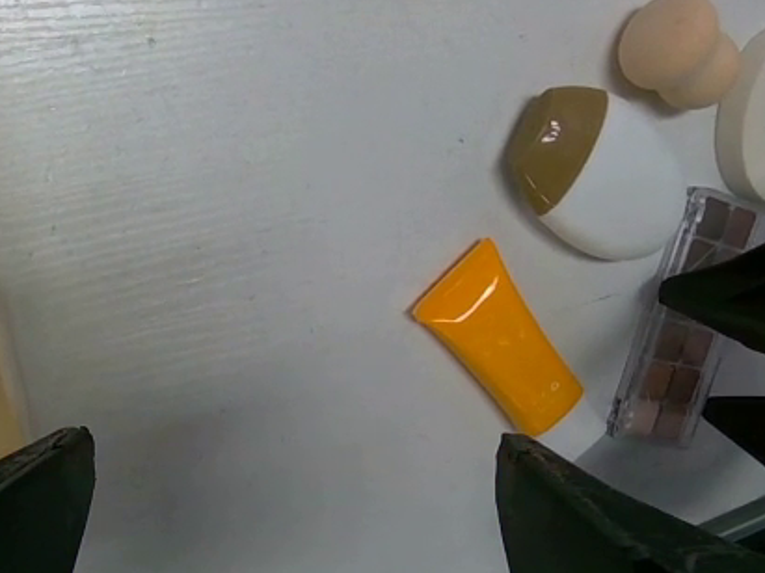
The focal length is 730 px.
Operator: If the column index for the palette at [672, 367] were accidentally copied from the orange tube, would it be too large or too small, with columns numbered left to right?
Robot: too small
Operator: Scanning the image column by column from left to right, which do you reach first, the palette or the orange tube?
Robot: the orange tube
